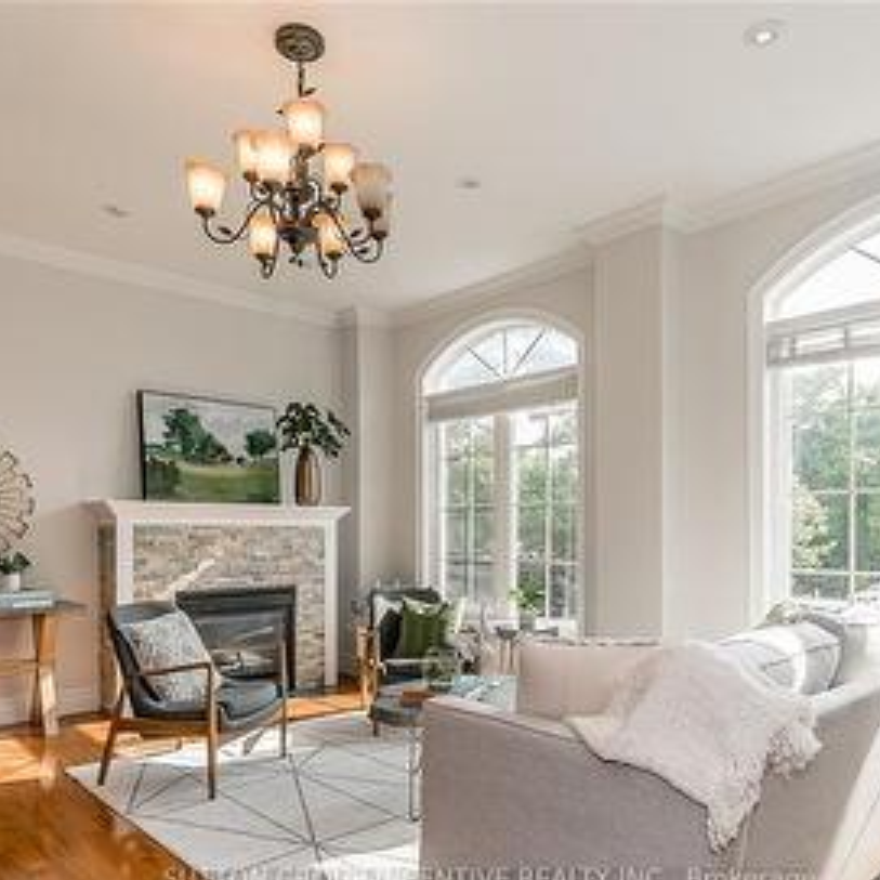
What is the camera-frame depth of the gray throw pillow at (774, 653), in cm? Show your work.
Edge pixels: (721, 638), (836, 679)
True size across the view ≈ 36.3 cm
Size in the image = √((836 - 721)² + (679 - 638)²) = 122 px
Focal length ≈ 780 px
Distance from the camera = focal length × true size / size in the image = 780 × 36.3 / 122 = 232.1 cm
